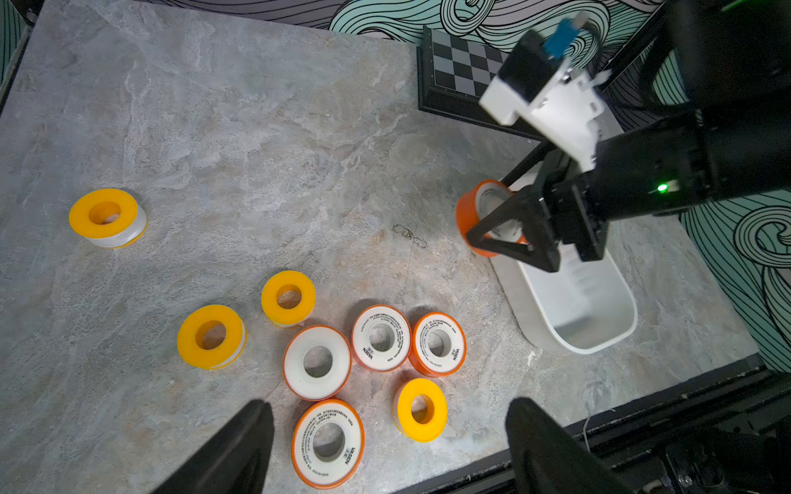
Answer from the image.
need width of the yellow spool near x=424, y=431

It measures about 62 millimeters.

